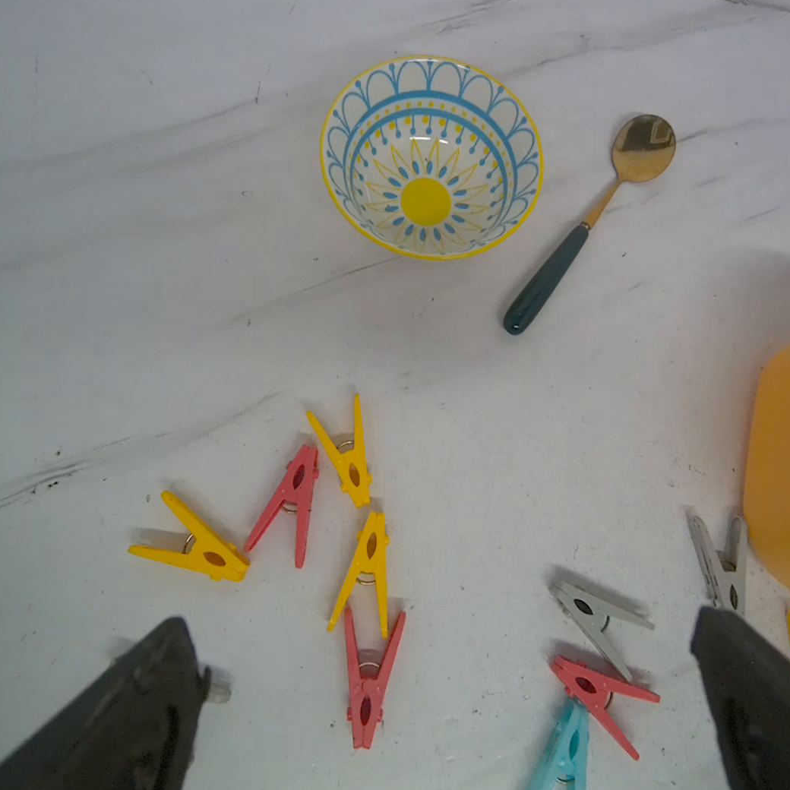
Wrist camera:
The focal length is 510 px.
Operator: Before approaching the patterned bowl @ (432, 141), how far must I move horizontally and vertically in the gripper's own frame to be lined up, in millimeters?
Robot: Right 3 mm, up 49 mm.
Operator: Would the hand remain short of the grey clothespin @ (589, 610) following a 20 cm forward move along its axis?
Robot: No.
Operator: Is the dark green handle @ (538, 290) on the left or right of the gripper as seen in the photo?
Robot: Right.
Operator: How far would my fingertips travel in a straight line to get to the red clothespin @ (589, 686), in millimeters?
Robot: 215 mm.
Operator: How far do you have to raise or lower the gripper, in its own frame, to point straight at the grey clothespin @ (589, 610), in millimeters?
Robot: Down 151 mm.
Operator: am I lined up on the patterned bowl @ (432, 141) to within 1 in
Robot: No.
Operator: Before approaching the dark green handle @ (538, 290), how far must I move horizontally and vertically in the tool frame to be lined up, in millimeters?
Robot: Right 67 mm, down 25 mm.
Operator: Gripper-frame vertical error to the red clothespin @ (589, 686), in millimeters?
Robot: Down 174 mm.
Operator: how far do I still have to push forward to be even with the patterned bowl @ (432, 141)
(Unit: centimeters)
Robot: 27.8 cm.
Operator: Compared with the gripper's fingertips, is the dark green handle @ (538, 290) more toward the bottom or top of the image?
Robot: Top.
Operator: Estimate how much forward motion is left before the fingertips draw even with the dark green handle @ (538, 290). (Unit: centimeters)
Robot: 22.6 cm.
